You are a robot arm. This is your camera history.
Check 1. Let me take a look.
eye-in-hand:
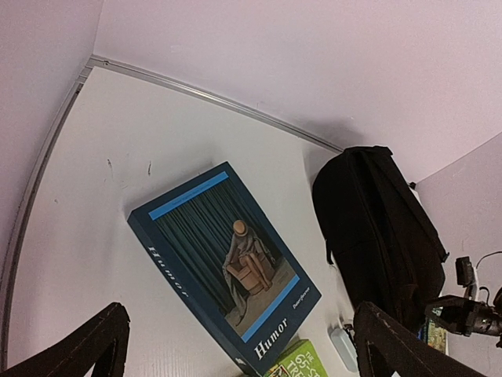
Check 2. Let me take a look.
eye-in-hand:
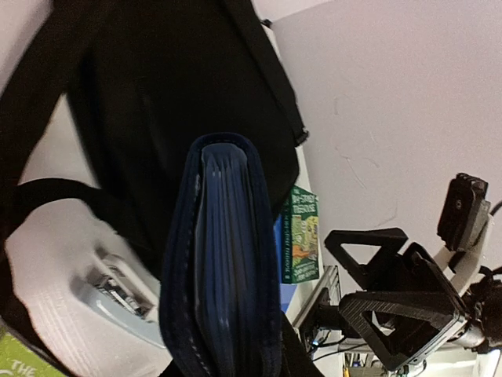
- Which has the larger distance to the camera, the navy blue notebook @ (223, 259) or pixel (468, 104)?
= pixel (468, 104)
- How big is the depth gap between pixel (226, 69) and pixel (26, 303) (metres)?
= 0.153
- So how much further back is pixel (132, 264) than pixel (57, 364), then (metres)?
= 0.096
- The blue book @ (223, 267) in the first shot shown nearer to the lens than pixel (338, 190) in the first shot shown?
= yep
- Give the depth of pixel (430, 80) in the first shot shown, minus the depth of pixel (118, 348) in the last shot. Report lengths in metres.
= 0.300
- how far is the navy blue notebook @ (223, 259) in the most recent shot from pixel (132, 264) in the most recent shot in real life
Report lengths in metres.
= 0.207
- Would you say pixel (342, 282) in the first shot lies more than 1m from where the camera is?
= nope
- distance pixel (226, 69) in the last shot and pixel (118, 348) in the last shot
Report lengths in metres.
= 0.318
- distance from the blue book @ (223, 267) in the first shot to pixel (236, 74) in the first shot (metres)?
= 0.378
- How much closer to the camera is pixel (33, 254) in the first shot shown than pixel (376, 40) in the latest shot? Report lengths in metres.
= 0.327
